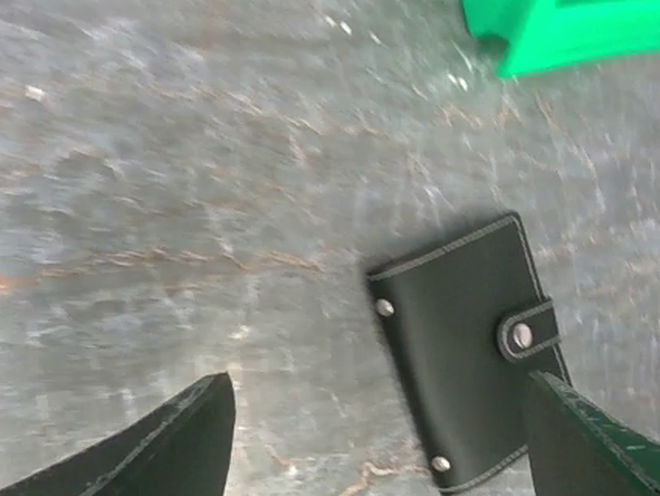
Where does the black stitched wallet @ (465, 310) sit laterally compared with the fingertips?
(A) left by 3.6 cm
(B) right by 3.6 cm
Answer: (B)
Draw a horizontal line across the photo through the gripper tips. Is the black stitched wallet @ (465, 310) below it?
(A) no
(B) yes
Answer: (A)
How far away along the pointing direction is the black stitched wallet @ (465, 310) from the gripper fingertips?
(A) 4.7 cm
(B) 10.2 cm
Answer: (B)
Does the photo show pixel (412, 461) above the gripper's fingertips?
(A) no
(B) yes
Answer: (A)
